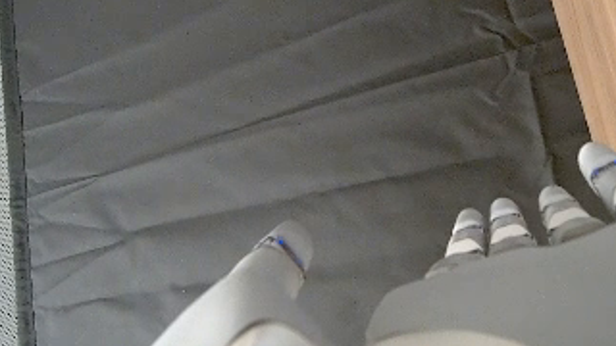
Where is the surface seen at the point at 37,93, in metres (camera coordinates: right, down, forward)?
(-0.413, -0.119, 0.756)

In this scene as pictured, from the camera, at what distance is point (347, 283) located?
1.722ft

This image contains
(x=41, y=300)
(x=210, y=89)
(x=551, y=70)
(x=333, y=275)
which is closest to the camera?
(x=551, y=70)

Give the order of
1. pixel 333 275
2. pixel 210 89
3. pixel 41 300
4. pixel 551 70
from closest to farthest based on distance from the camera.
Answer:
1. pixel 551 70
2. pixel 333 275
3. pixel 210 89
4. pixel 41 300

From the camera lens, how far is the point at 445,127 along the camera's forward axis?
1.588 feet

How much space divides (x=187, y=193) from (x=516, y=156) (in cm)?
43.2

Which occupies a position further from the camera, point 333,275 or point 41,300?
point 41,300

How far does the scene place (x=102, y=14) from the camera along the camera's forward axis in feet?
2.347

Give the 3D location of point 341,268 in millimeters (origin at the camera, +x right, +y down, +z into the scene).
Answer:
(46, 106, 528)

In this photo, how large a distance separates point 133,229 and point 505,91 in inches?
20.82

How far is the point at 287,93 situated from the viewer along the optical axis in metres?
0.569

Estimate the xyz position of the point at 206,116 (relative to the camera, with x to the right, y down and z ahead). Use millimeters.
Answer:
(-132, -73, 617)

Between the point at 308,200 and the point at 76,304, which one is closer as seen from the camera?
the point at 308,200

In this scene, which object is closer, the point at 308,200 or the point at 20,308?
the point at 308,200

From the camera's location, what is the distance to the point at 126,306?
2.155 ft

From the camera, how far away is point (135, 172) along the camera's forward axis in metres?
0.660

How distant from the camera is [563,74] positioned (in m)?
0.435

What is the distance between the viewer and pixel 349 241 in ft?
1.725

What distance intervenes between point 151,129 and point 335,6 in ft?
1.011

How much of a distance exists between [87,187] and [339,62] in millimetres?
414

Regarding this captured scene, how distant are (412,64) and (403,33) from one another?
3.9cm

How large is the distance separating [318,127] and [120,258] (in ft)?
1.104

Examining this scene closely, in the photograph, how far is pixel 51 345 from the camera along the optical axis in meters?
0.712
